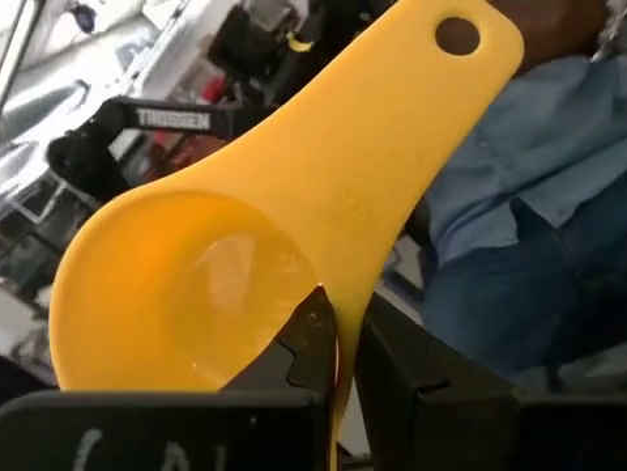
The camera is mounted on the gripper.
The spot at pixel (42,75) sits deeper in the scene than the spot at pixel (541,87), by 304cm.
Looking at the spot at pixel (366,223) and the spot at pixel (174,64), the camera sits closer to the spot at pixel (366,223).
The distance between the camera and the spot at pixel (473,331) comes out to 62cm.
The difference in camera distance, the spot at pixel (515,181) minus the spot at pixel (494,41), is 57cm.
